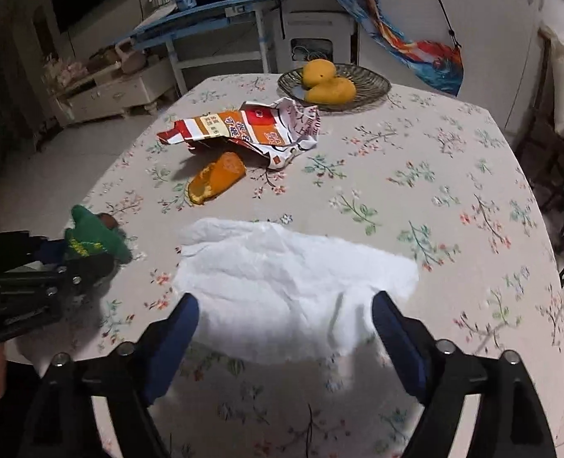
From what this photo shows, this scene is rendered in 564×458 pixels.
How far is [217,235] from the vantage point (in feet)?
0.58

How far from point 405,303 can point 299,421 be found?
0.09m

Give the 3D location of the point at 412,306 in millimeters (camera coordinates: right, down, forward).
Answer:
(80, 47, 136)

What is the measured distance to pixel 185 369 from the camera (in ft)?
0.42

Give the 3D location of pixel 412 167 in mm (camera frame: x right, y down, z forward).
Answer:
(122, -58, 210)

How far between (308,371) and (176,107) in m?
0.38

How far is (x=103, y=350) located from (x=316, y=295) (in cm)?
15.5

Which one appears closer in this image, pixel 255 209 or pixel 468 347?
pixel 468 347

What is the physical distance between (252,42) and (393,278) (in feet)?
4.62

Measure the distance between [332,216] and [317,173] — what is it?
50 millimetres

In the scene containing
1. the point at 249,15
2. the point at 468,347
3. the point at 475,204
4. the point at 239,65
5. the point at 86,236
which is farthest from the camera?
the point at 239,65

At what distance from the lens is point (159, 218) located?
0.667ft

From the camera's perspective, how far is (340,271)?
15.1cm

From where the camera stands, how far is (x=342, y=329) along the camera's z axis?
135mm

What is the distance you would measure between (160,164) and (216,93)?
17.1 cm

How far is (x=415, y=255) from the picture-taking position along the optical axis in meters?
0.16

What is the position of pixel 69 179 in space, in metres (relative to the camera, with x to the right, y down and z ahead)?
(-1.280, -0.301, 1.113)

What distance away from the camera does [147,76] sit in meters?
1.14

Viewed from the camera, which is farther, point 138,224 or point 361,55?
point 361,55

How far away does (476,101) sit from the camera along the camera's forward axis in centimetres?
80.3

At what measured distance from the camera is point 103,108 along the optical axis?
4.509 feet

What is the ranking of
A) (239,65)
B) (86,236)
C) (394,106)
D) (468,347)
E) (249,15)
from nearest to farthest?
(468,347) < (86,236) < (394,106) < (249,15) < (239,65)
